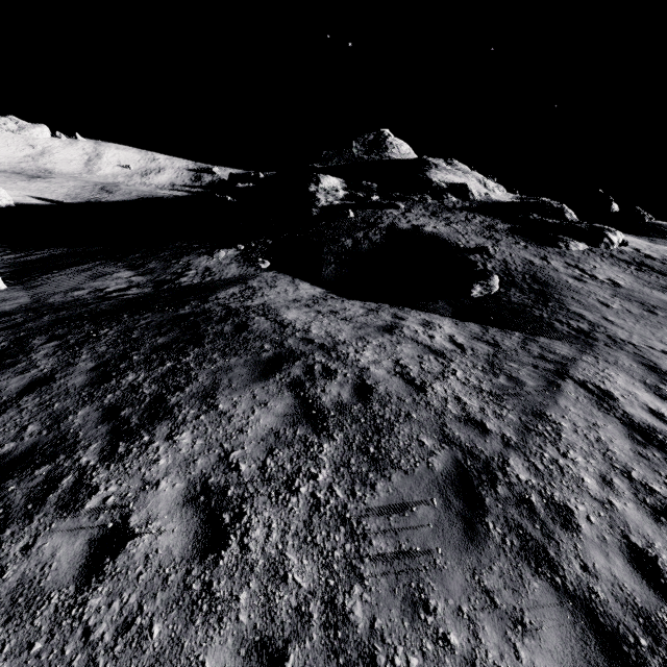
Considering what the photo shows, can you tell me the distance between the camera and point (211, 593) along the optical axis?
124 inches

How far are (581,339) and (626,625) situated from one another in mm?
8122

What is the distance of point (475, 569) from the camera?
3.51m

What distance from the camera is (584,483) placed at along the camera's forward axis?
4.61 metres

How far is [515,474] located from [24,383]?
8.25 m

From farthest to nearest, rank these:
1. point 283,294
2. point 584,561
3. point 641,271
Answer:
point 641,271 → point 283,294 → point 584,561

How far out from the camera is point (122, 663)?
267cm

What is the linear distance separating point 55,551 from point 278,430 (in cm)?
272

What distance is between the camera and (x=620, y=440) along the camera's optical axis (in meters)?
5.62

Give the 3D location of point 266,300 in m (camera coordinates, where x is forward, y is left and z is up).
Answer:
(11.82, 2.38, 1.16)

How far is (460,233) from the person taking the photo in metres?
21.8

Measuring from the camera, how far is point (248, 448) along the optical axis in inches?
187

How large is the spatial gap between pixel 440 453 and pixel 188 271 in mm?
14890

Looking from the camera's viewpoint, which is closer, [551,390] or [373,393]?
[373,393]

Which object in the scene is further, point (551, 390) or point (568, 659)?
point (551, 390)

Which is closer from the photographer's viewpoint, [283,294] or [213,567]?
[213,567]

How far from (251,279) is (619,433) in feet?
43.3

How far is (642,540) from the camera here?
13.1ft

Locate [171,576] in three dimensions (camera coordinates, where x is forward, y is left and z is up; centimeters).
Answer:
(324, 157, -236)

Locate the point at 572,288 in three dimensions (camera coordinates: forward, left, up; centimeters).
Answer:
(1432, -1027, 195)

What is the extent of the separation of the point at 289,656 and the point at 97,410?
4.44m

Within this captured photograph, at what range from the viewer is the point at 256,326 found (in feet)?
28.9

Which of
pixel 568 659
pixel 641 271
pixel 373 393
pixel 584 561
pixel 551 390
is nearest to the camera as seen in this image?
pixel 568 659
